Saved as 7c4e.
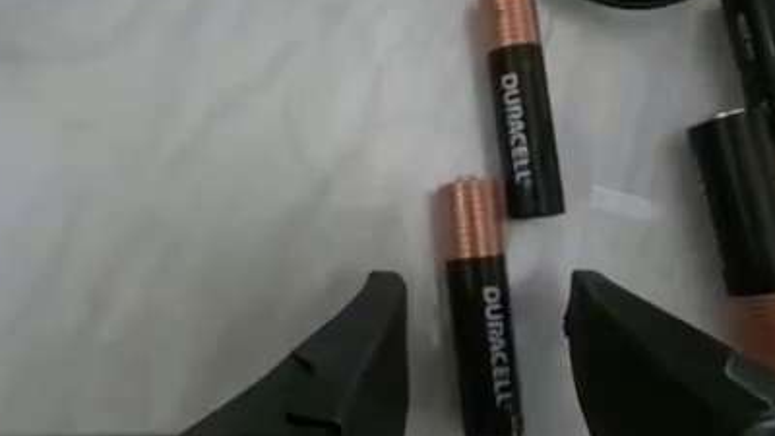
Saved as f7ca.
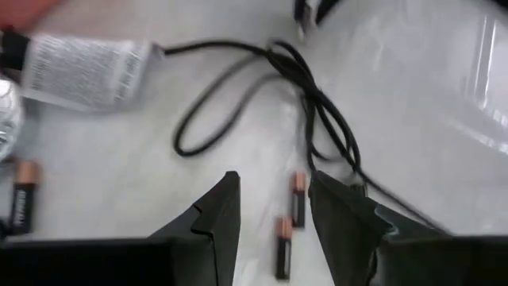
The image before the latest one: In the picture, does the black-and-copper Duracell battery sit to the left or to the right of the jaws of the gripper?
right
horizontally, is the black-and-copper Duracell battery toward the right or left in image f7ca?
left
